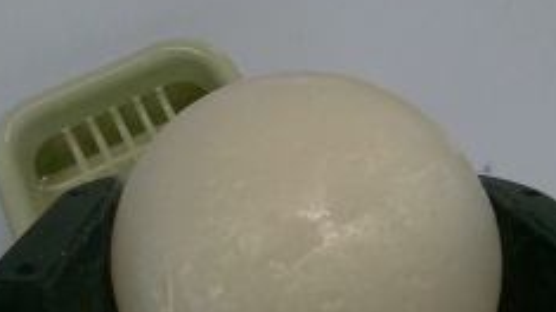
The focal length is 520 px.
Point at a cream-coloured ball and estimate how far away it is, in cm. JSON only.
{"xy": [306, 235], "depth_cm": 7.3}
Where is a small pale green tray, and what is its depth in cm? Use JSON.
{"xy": [72, 138], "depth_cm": 17.7}
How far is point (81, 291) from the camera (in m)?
0.08
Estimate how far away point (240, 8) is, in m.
0.22
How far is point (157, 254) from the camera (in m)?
0.08
